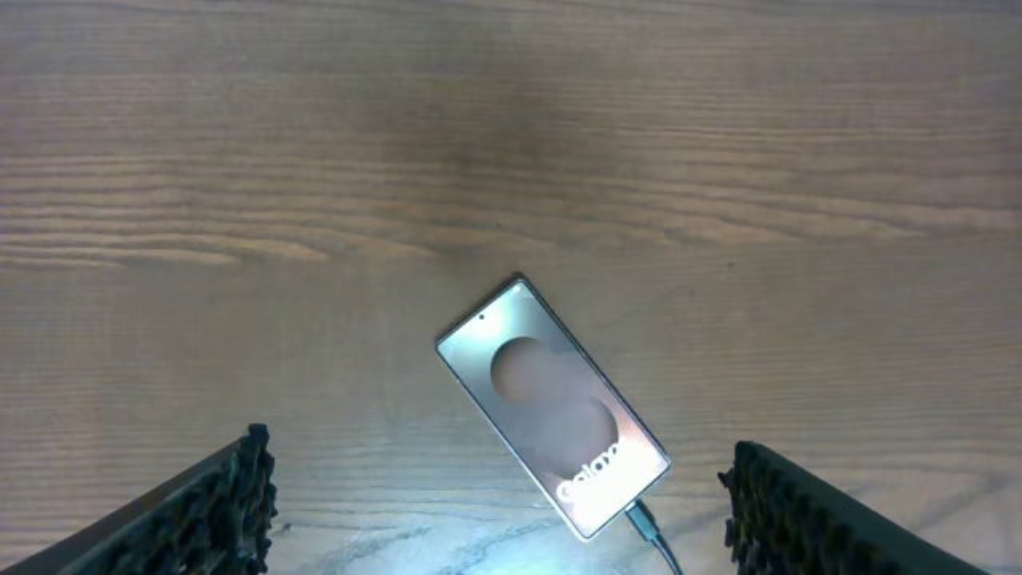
For the phone, is its width over 4 cm? Yes or no?
Yes.
Need the phone's length. Use cm. Leave out the unit.
16.2
Depth estimate for the phone, please. Use cm. Leave out the unit.
34.7
